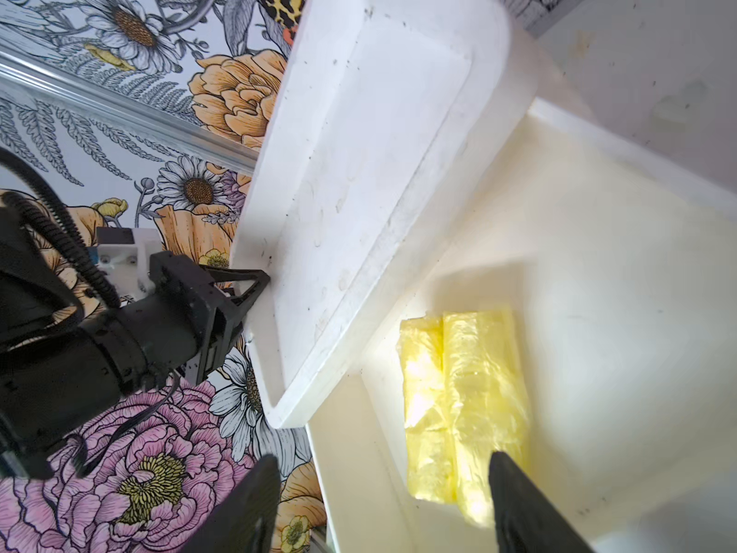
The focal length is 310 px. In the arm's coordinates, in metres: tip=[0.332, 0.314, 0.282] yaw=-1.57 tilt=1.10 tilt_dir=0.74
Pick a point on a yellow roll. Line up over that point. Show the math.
Yellow roll: at (487, 398)
Going straight down, the gripper lands at: (550, 433)
Gap right in the picture ≈ -0.017 m
Gap up in the picture ≈ 0.015 m
Picture right, in the arm's axes = (cos(yaw), sin(yaw)) = (cos(-1.57), sin(-1.57)) = (0.001, -1.000)
Picture up, in the arm's axes = (-sin(yaw), cos(yaw)) = (1.000, 0.001)
Move = gap right × picture right + gap up × picture up = -0.017 × (0.001, -1.000) + 0.015 × (1.000, 0.001) = (0.015, 0.017) m
Goal = tip + move = (0.332, 0.314) + (0.015, 0.017) = (0.347, 0.331) m
Length of the move = √(0.015² + 0.017²) = 0.023 m
Lined up before the move (within 0.02 m)? 0.023 ≥ 0.02, so no
